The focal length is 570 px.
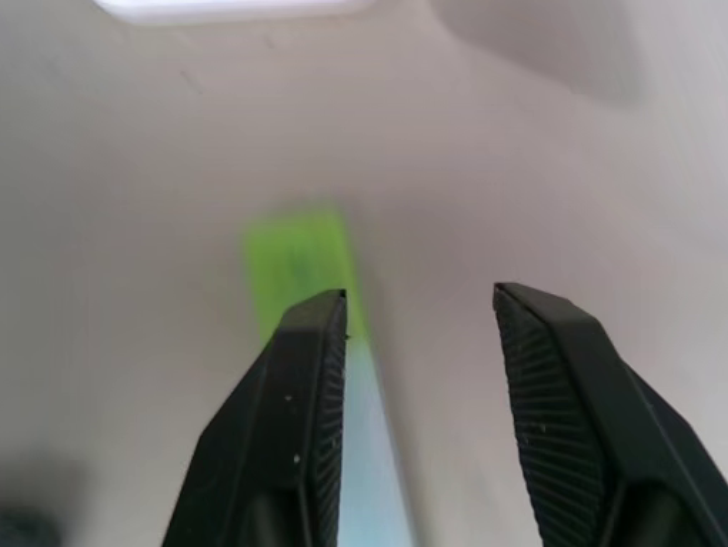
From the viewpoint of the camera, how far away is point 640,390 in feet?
0.215

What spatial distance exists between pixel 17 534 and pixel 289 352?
8.1 centimetres

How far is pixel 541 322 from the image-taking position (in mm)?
77

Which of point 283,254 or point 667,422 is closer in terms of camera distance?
point 667,422

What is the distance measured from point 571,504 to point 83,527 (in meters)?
0.095

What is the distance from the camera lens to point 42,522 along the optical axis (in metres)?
0.113

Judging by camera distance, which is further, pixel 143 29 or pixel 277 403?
pixel 143 29

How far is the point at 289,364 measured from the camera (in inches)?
2.79

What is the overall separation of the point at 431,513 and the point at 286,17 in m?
0.128

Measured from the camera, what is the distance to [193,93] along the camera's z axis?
0.139 meters

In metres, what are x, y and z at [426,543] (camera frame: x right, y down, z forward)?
(0.013, 0.058, 0.122)

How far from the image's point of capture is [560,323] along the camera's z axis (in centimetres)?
7.6

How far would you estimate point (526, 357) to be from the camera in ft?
0.270

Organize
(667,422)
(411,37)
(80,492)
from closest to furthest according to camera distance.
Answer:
1. (667,422)
2. (80,492)
3. (411,37)

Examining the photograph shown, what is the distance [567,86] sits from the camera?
16.5 cm

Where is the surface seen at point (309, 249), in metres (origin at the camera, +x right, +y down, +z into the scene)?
(-0.013, -0.006, 0.130)

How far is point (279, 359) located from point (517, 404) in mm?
39

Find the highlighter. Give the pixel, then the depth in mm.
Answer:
(301, 263), 129 mm
